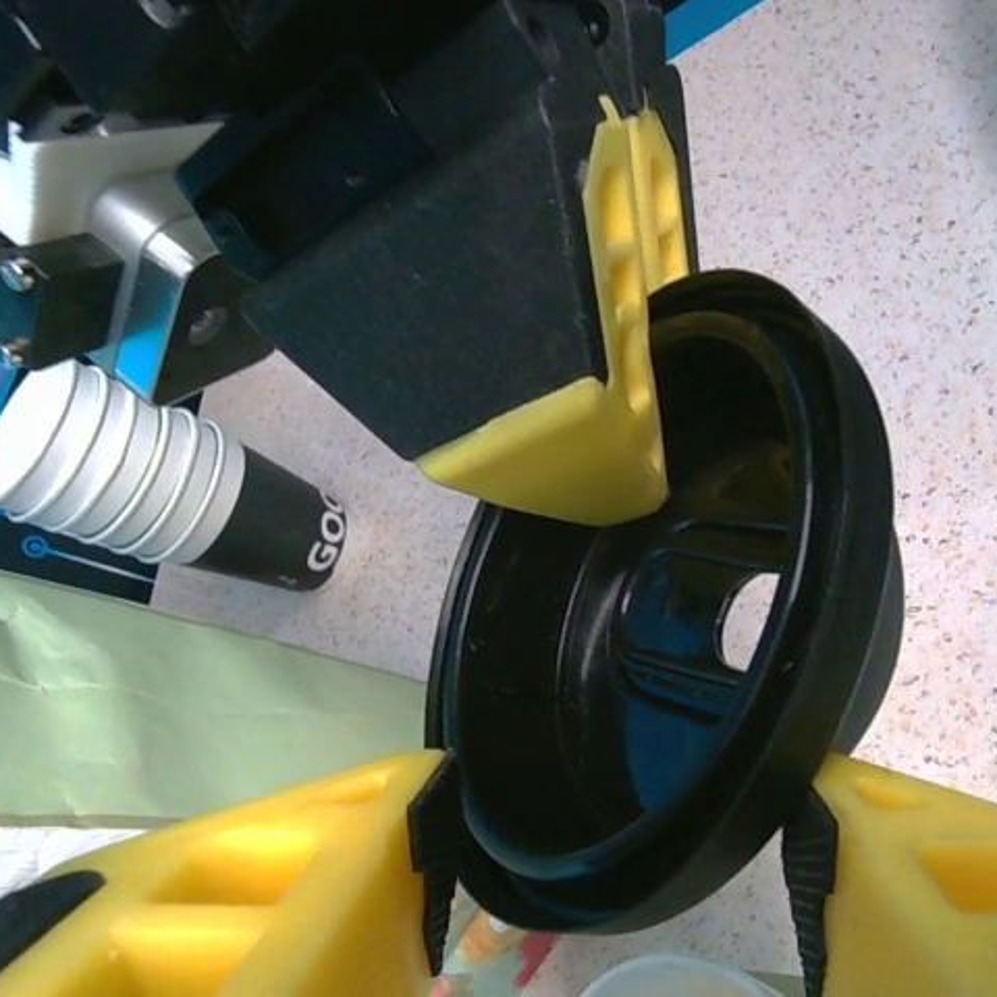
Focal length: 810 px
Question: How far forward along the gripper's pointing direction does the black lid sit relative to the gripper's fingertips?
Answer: 2.5 cm

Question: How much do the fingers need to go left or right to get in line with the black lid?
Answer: 0.2 cm right

